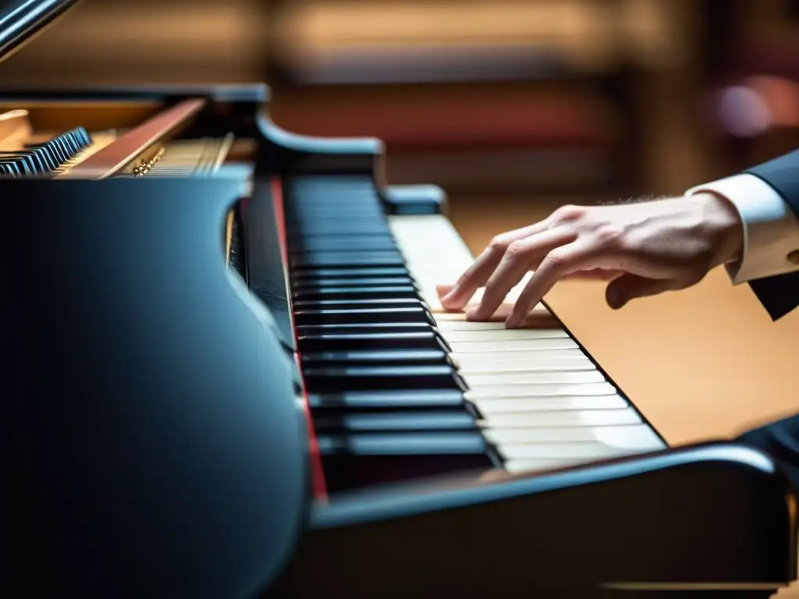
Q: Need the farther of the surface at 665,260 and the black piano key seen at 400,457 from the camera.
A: surface at 665,260
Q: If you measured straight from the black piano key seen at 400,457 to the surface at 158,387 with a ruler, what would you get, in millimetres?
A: 122
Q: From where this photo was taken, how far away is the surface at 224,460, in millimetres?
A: 614
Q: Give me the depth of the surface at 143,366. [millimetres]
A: 619
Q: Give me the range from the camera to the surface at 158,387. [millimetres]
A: 619
